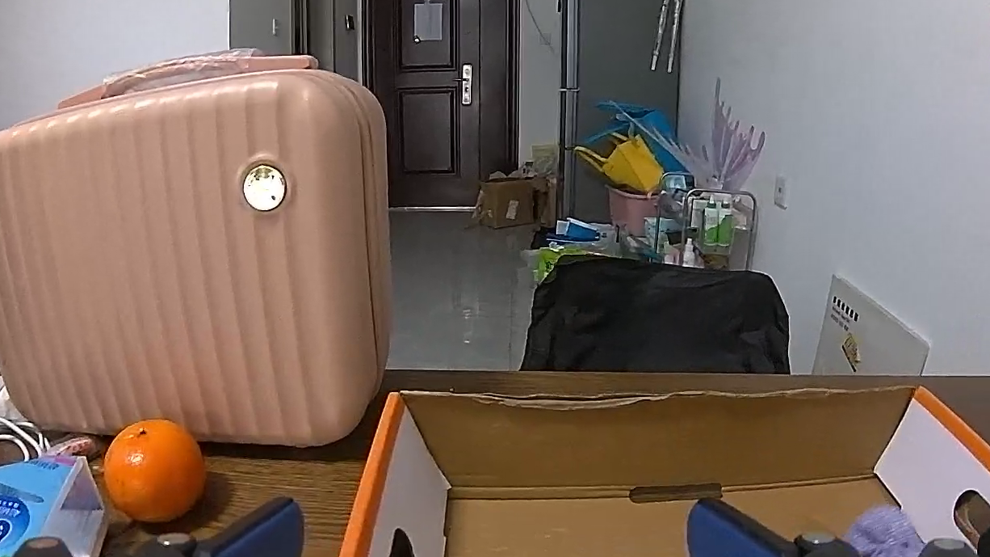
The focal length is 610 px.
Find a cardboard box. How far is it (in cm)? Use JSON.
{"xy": [503, 199], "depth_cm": 399.8}
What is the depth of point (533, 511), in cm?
32.7
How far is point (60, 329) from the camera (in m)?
0.322
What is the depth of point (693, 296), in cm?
108.3
